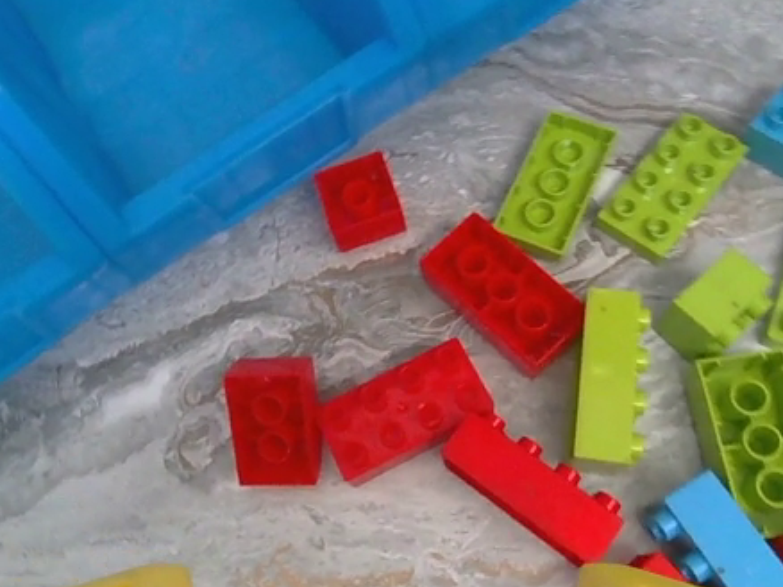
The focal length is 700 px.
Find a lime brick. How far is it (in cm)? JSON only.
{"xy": [549, 195], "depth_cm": 29.7}
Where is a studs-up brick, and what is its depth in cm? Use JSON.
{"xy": [673, 185], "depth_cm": 29.2}
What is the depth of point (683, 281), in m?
0.288
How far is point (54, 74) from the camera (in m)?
0.363
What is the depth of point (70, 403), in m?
0.312
